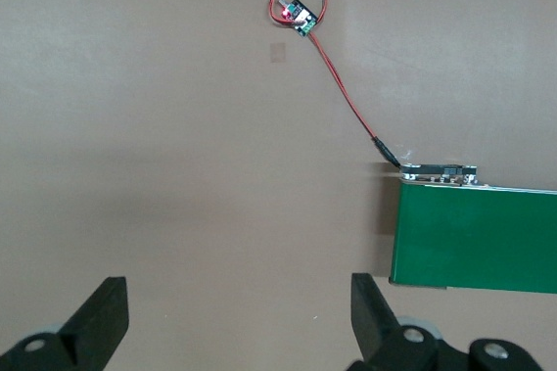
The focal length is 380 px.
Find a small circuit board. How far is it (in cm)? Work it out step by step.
Position in the image: (296, 13)
Opposite edges: (283, 1), (311, 28)
Size in the image = √((311 − 283)² + (28 − 1)²) = 39 px
True size ≈ 6.0 cm
Depth = focal length × true size ÷ size in the image = 380 × 6.0 ÷ 39 = 58.5 cm
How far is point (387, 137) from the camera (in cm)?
59.7
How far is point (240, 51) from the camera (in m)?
0.58
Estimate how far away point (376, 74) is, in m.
0.59
